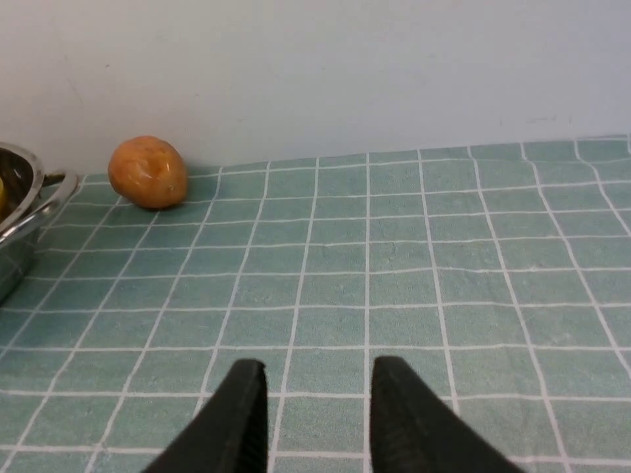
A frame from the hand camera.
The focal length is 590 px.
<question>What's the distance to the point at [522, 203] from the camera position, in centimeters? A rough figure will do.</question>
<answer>49</answer>
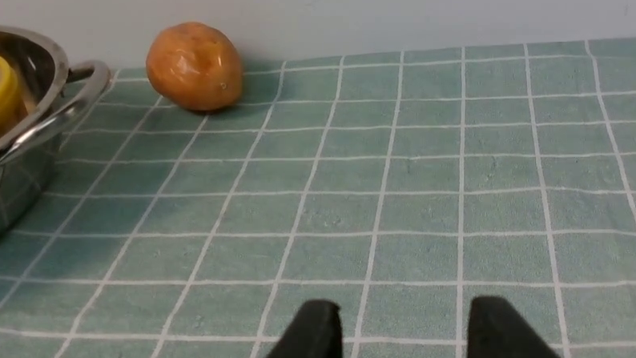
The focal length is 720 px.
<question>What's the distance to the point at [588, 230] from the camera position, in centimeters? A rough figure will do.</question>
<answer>38</answer>
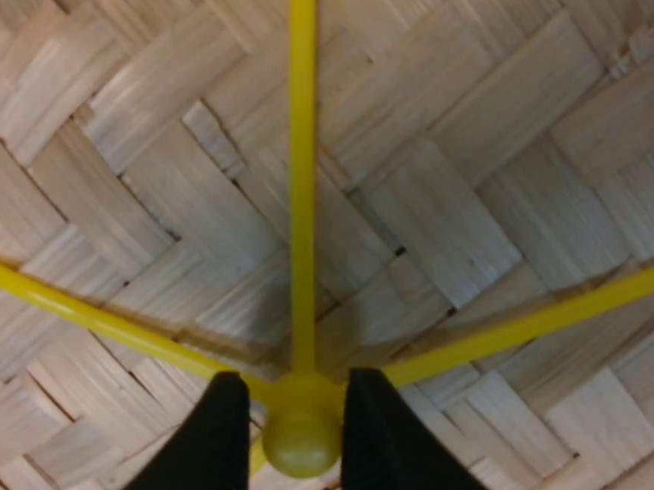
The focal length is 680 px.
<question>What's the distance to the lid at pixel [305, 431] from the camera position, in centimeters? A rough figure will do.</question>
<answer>12</answer>
